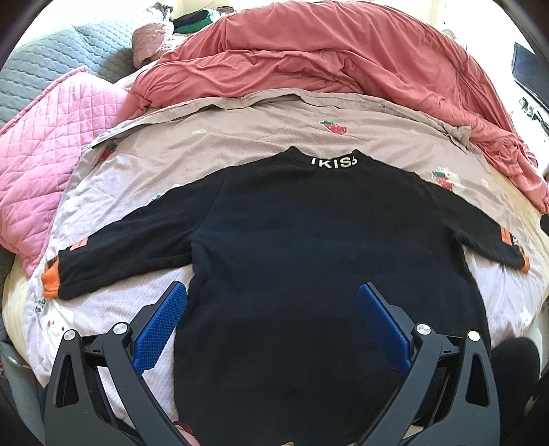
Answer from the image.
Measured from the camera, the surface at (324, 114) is 18.9 inches away.
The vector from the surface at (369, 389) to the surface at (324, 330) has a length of 3.5 inches.
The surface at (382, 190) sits 12.4 inches from the camera.
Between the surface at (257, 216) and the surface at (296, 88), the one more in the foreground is the surface at (257, 216).
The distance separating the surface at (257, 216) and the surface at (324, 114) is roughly 14.7 inches.
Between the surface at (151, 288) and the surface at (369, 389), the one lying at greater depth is the surface at (151, 288).
